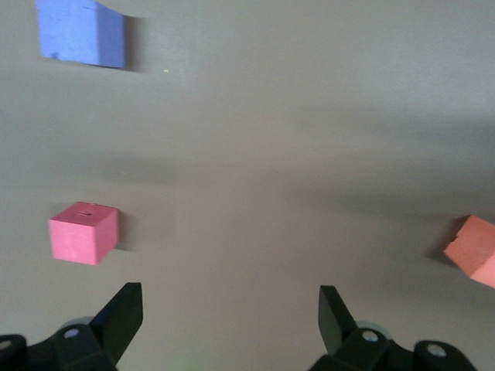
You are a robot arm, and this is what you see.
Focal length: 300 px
Prompt: If the red block near (85, 229) were slid straight up to the top edge of the photo, would it still be in the right half?
Response: No.

Prompt: If the purple block near (81, 31) must leave the photo by the nearest side, which way does it travel, left or right?
Response: Left.

Prompt: Tap the purple block near (81, 31) on its side nearest the orange block near (472, 250). Does it scoot right or left as the camera sees it?
Response: Left.

Prompt: To set a cup down as far from the red block near (85, 229) as possible, which side of the image should it go on, right or left?
Response: Right.

